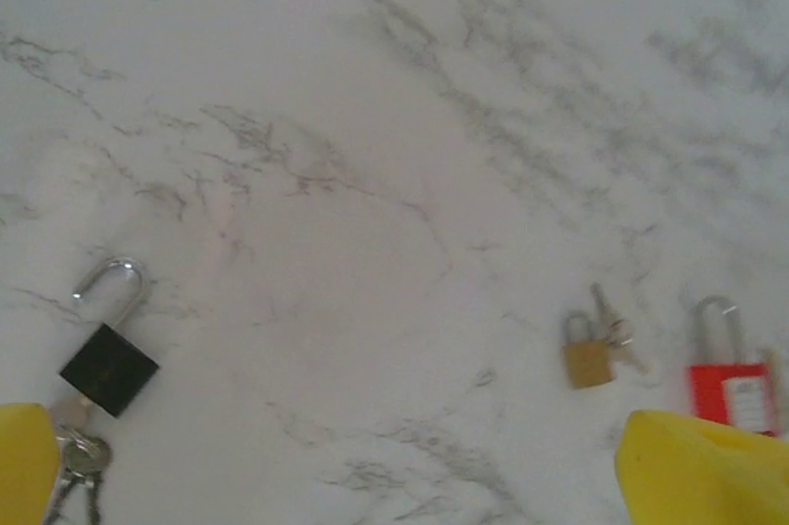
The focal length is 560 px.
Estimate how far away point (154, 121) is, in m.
0.278
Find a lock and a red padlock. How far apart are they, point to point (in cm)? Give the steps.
Lock: at (587, 364), depth: about 30.4 cm
Red padlock: at (734, 393), depth: about 31.4 cm
Gap in the image plane: about 9.1 cm
Depth gap = 31.4 - 30.4 = 1.0 cm
Total distance = sqrt(gap in the image plane^2 + depth gap^2) = sqrt(9.1^2 + 1.0^2) = 9.2 cm
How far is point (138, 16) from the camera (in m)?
0.288
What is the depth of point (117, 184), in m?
0.267
